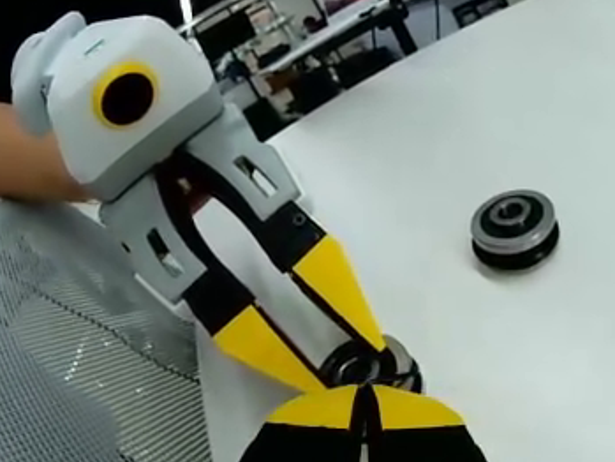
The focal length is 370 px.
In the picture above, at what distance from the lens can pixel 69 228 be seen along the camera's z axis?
26.9 centimetres

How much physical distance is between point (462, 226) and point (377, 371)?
10.5cm

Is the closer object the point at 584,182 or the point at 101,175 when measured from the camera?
the point at 101,175

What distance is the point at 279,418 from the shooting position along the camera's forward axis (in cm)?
8.7

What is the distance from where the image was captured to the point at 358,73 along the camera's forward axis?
2.254m

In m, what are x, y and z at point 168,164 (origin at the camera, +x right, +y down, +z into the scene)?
(-0.064, -0.029, 0.161)

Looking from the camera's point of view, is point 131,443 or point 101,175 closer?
point 101,175

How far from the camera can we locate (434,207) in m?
0.226

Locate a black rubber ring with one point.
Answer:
(518,260)

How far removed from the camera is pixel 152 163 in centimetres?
13.5

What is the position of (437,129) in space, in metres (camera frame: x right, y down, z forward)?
(0.117, -0.092, 0.314)

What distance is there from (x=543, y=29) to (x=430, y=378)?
1.757 feet

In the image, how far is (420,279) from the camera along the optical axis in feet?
0.602

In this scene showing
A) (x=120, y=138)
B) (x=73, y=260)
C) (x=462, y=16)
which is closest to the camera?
(x=120, y=138)

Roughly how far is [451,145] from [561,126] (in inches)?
3.57

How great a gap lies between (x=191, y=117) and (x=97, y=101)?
3.7cm

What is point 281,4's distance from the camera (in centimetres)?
423.3

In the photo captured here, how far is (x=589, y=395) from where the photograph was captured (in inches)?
3.57
